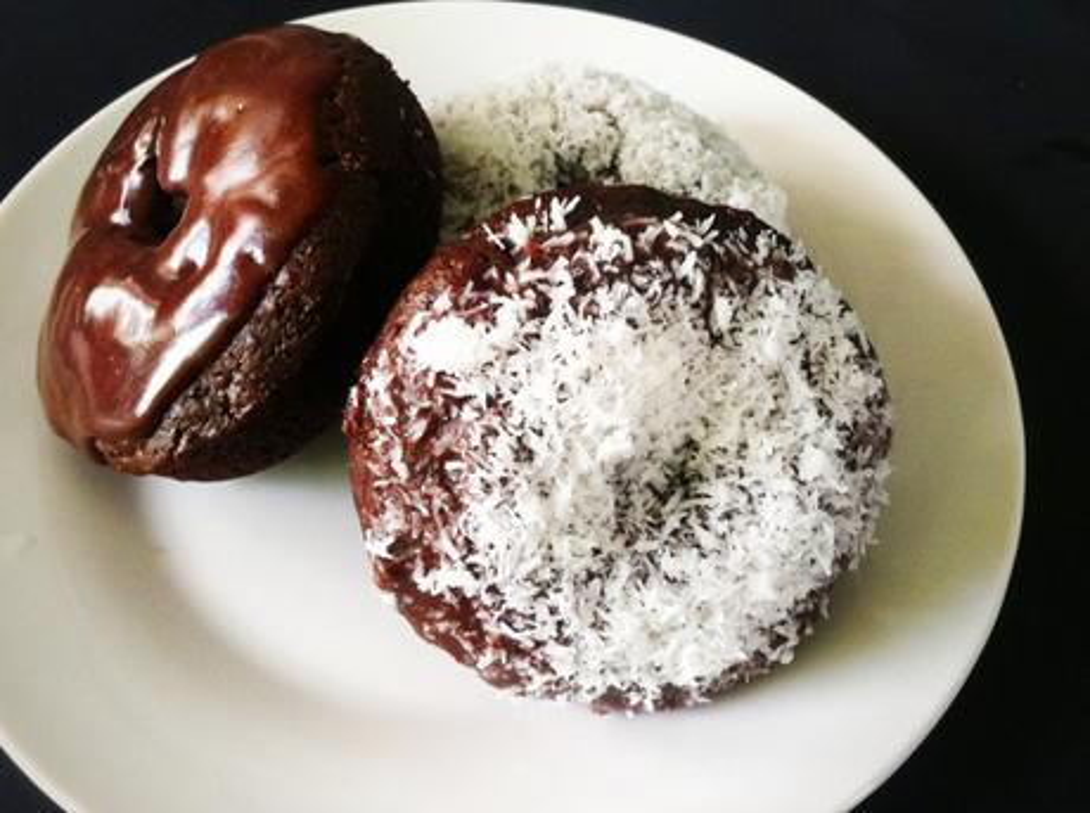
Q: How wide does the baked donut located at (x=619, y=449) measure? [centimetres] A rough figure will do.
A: 8
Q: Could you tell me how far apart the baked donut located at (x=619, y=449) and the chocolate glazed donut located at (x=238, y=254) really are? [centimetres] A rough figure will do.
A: 7
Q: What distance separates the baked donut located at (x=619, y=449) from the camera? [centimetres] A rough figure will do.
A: 29
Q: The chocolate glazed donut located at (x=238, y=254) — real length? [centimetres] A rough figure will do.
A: 8
